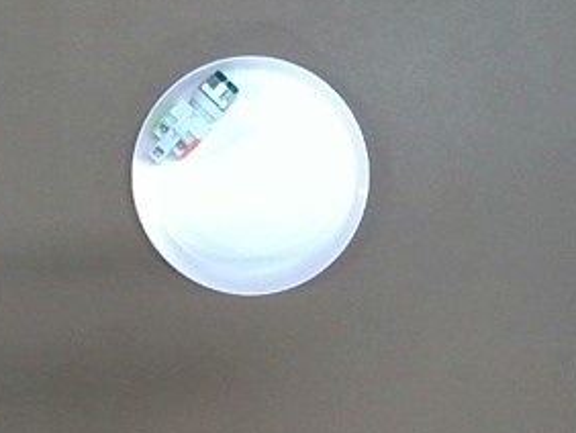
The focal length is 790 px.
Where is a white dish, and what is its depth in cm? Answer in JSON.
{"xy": [274, 207], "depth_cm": 63.1}
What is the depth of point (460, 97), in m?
0.613
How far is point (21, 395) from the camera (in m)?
0.669
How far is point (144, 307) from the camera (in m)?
0.652
